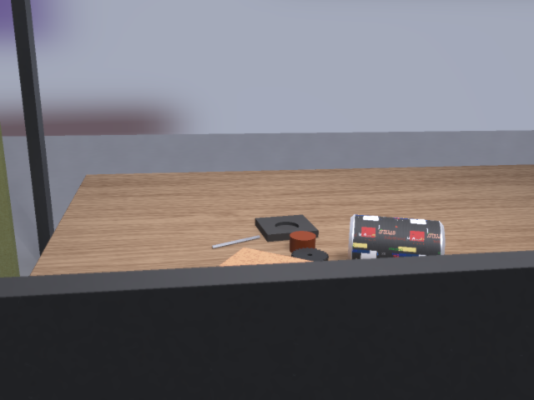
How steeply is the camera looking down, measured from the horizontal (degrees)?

18°

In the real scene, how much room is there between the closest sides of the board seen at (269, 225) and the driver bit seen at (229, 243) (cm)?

0.7 cm

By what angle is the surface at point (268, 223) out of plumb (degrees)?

90°

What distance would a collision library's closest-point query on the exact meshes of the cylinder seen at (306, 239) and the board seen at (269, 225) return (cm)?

2.4 cm

